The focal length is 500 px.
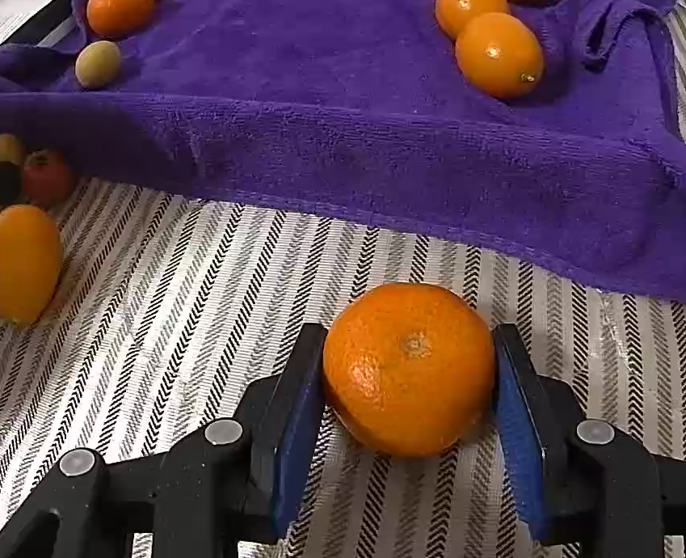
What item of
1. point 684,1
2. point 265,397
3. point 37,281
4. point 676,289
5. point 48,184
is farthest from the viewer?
point 684,1

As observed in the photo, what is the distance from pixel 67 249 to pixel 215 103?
0.279 feet

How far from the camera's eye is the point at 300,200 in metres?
0.159

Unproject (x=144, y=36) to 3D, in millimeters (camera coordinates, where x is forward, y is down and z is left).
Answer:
(244, -132, 118)

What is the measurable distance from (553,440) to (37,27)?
0.336 metres

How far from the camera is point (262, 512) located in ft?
0.237

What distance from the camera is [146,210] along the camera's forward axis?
0.175m

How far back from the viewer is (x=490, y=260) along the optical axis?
0.466 feet

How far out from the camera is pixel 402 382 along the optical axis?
10.0cm

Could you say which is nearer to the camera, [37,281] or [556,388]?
[556,388]

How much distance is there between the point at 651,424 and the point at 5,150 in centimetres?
25.5

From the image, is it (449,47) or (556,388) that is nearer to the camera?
(556,388)

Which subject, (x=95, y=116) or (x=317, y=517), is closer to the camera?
(x=317, y=517)

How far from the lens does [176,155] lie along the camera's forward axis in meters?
0.160

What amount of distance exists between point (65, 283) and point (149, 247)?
1.43 inches

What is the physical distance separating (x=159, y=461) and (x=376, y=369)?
4.7 cm

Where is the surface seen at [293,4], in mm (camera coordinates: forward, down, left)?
(237, -144, 30)

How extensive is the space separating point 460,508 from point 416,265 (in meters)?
0.071

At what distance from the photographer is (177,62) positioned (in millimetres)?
219

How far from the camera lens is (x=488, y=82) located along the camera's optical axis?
161 mm

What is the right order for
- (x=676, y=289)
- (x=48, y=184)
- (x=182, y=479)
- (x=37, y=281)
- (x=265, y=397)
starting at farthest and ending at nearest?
(x=48, y=184)
(x=37, y=281)
(x=676, y=289)
(x=265, y=397)
(x=182, y=479)

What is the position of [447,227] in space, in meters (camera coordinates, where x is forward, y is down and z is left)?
(0.145, -0.015, -0.031)

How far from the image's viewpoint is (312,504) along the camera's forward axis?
113mm
